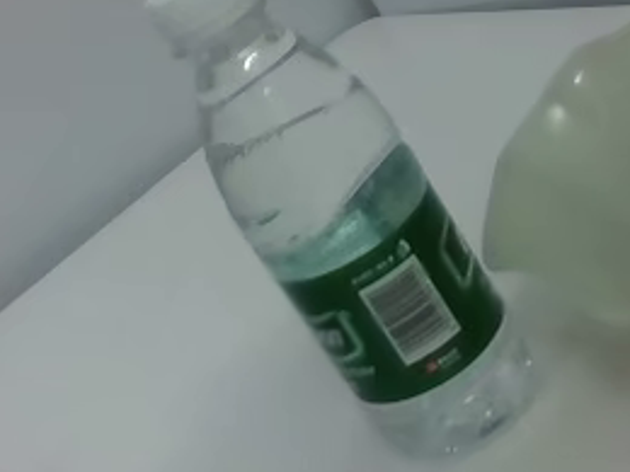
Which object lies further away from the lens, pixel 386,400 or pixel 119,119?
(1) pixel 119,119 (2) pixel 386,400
1
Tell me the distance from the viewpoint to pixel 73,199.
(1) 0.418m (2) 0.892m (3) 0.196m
2
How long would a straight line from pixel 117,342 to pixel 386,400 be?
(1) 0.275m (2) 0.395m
1
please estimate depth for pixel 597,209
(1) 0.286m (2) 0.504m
2
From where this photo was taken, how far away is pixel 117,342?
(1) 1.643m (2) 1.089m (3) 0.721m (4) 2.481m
3
